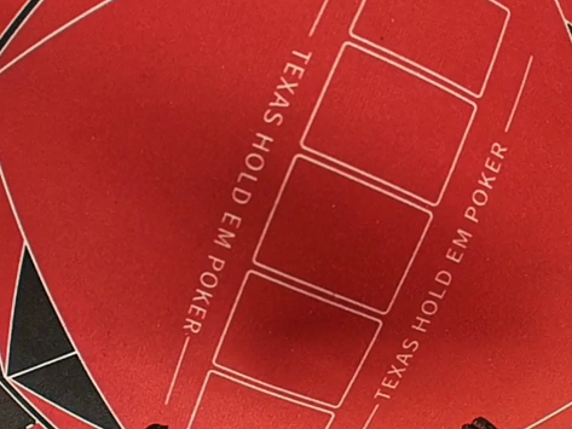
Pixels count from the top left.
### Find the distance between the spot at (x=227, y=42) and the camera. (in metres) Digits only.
0.115

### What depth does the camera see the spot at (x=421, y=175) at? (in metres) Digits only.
0.118

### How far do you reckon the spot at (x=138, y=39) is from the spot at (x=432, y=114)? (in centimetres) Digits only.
9.3

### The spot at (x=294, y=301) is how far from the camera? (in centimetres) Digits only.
12.4

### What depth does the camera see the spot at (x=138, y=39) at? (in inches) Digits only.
4.5

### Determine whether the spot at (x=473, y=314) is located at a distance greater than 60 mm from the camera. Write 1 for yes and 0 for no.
1

